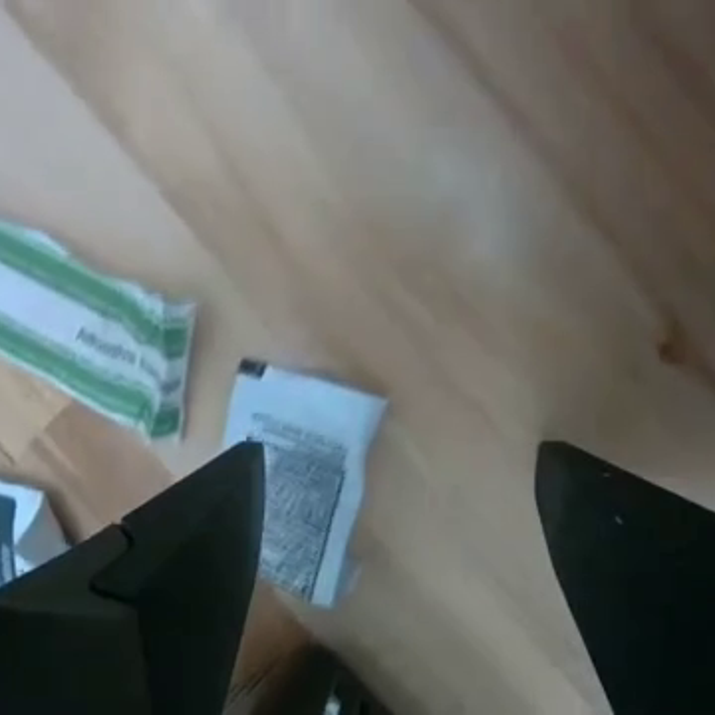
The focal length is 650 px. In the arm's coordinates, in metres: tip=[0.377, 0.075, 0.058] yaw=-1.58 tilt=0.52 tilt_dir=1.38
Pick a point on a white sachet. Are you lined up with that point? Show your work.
White sachet: pixel (302, 479)
Where the gripper would land: (429, 455)
Error right in the picture ≈ -0.020 m
Error up in the picture ≈ -0.004 m
Picture right, in the arm's axes = (cos(yaw), sin(yaw)) = (cos(-1.58), sin(-1.58)) = (-0.009, -1.000)
Picture up, in the arm's axes = (-sin(yaw), cos(yaw)) = (1.000, -0.009)
Move = error right × picture right + error up × picture up = -0.020 × (-0.009, -1.000) + (-0.004) × (1.000, -0.009) = (-0.004, 0.020) m
New position = tip + move = (0.377, 0.075) + (-0.004, 0.020) = (0.373, 0.095) m
Distance to move = √((-0.004)² + 0.020²) = 0.02040 m
Lined up (within 0.02 m)? 0.02040 ≥ 0.02, so no
